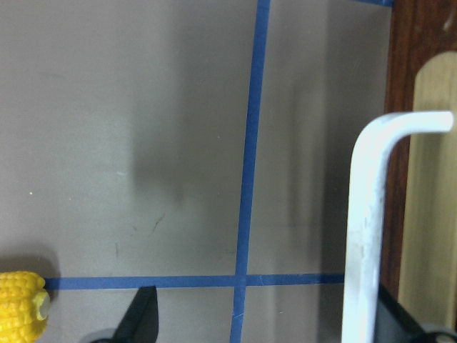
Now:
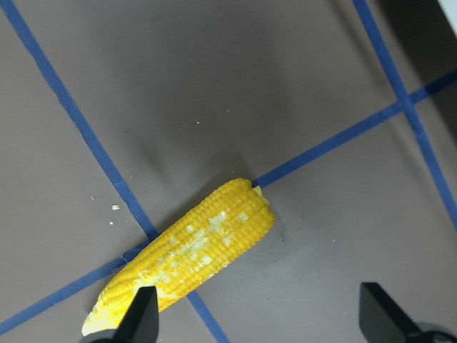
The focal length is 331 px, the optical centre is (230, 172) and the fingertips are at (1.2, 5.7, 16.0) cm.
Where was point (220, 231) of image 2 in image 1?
out of view
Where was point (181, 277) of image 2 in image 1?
out of view
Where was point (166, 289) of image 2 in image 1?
out of view
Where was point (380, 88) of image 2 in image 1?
[226, 257]
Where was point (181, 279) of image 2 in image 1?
out of view
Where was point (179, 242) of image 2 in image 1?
out of view
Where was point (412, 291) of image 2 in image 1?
out of view
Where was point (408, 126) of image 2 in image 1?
[231, 302]
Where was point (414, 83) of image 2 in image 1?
[258, 268]
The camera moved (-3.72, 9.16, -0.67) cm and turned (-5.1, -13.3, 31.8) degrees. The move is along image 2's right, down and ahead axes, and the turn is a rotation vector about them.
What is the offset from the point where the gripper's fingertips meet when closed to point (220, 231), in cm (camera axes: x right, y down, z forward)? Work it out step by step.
Same point in image 1: out of view, so can't triangulate
Depth by eye ≈ 23.7 cm
Right of the camera = (x - centre x) * depth / focal length = (220 - 230) * 23.7 / 331 = -0.7 cm
Down from the camera = (y - centre y) * depth / focal length = (231 - 172) * 23.7 / 331 = 4.2 cm
From the fingertips = (right, down, depth) - fingertips = (-0.7, 4.2, 23.7) - (1.2, 5.7, 16.0) = (-1.9, -1.5, 7.7) cm
Between the fingers? no
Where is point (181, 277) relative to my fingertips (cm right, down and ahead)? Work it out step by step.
Same point in image 1: out of view, so can't triangulate
Depth by eye ≈ 24.2 cm
Right of the camera = (x - centre x) * depth / focal length = (181 - 230) * 24.2 / 331 = -3.6 cm
Down from the camera = (y - centre y) * depth / focal length = (277 - 172) * 24.2 / 331 = 7.7 cm
From the fingertips = (right, down, depth) - fingertips = (-3.6, 7.7, 24.2) - (1.2, 5.7, 16.0) = (-4.8, 2.0, 8.2) cm
Between the fingers? no
